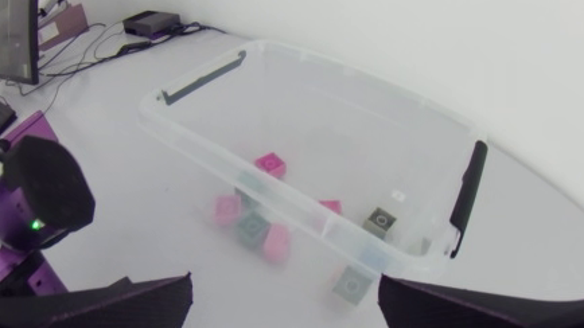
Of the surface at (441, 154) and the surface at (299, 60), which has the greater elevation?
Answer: the surface at (299, 60)
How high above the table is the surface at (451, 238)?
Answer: approx. 175 millimeters
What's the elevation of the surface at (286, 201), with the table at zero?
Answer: approx. 173 millimeters
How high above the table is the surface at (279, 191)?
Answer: approx. 176 millimeters
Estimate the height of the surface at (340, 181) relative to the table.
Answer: approx. 0 millimeters
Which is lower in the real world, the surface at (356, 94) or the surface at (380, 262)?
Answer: the surface at (356, 94)
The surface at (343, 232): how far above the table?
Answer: approx. 175 millimeters
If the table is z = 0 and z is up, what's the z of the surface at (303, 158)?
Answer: approx. 0 millimeters
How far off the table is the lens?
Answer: approx. 314 millimeters
